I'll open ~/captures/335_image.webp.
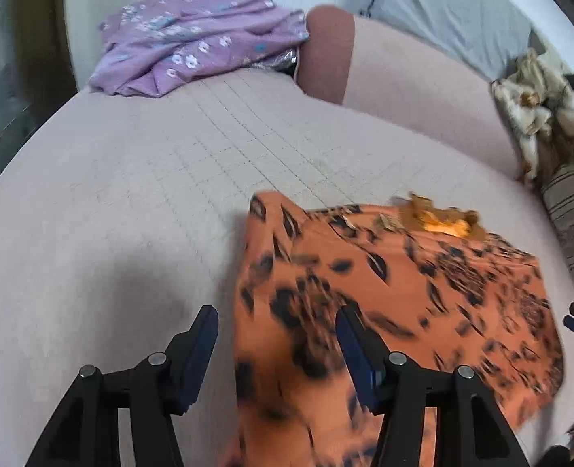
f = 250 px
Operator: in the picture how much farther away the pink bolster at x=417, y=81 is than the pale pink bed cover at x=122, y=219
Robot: Depth-wise, the pink bolster at x=417, y=81 exceeds the pale pink bed cover at x=122, y=219 by 213mm.
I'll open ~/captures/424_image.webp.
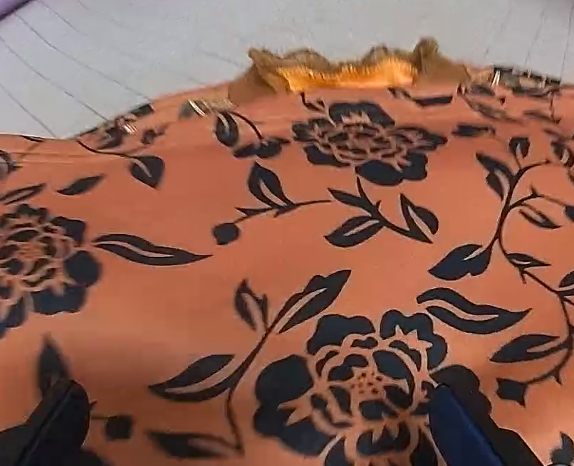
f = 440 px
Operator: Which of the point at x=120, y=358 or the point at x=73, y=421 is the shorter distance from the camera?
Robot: Checking the point at x=120, y=358 against the point at x=73, y=421, the one with less depth is the point at x=73, y=421.
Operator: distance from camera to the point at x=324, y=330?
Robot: The camera sees the point at x=324, y=330 at a depth of 152mm.
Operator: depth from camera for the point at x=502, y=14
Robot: The camera sees the point at x=502, y=14 at a depth of 394mm.
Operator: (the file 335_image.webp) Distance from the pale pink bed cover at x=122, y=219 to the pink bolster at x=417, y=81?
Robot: The segment joining the pink bolster at x=417, y=81 and the pale pink bed cover at x=122, y=219 has a length of 576mm.
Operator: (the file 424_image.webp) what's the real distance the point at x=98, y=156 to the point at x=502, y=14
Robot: As the crow flies, the point at x=98, y=156 to the point at x=502, y=14 is 429mm.
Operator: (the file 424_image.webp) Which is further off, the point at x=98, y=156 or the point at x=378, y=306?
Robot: Depth comparison of the point at x=98, y=156 and the point at x=378, y=306: the farther is the point at x=98, y=156.
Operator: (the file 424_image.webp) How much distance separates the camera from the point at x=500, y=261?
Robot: Measured from the camera, the point at x=500, y=261 is 171mm away.
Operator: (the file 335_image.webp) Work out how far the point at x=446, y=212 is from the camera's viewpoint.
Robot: The photo places the point at x=446, y=212 at a depth of 265mm.
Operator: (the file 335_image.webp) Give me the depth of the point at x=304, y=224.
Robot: Measured from the camera, the point at x=304, y=224 is 196mm away.
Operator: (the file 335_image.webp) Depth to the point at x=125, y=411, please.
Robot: Relative to the camera, the point at x=125, y=411 sits at a depth of 104mm.
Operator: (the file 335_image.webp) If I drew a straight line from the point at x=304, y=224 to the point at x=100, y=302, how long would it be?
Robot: The vector from the point at x=304, y=224 to the point at x=100, y=302 has a length of 173mm.
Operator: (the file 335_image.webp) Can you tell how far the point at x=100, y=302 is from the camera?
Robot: Seen from the camera, the point at x=100, y=302 lies at a depth of 144mm.
